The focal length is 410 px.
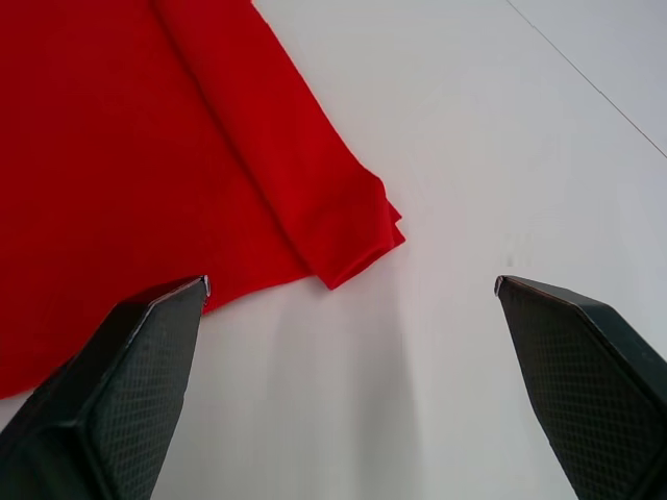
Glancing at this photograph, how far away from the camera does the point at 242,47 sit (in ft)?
0.605

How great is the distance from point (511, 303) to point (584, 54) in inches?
9.15

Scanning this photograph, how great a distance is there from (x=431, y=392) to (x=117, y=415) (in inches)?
3.95

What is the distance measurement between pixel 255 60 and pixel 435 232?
0.364 ft

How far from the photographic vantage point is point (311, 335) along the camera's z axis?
5.28 inches

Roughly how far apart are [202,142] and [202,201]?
28 mm

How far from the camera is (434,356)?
0.138 metres

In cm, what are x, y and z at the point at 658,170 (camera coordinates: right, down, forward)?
(17.1, -4.0, 21.2)

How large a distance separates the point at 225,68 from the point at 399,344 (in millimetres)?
136

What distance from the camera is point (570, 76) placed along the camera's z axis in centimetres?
23.5

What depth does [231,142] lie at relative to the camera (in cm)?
16.4

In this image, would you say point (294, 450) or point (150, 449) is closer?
point (150, 449)

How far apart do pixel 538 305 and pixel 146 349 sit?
7.4 cm

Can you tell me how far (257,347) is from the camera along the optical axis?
0.128 metres

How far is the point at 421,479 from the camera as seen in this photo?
0.392 feet

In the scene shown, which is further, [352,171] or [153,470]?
[352,171]

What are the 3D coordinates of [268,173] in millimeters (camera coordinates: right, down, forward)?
(-25, -28, 158)

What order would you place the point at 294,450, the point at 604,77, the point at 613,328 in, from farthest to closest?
the point at 604,77 > the point at 294,450 > the point at 613,328

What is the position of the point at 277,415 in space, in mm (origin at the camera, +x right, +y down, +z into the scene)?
(-16, 50, 120)

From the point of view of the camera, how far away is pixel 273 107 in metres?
0.173

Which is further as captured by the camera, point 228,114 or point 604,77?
point 604,77

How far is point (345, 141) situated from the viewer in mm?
174

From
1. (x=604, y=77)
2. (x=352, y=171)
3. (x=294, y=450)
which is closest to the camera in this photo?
(x=294, y=450)
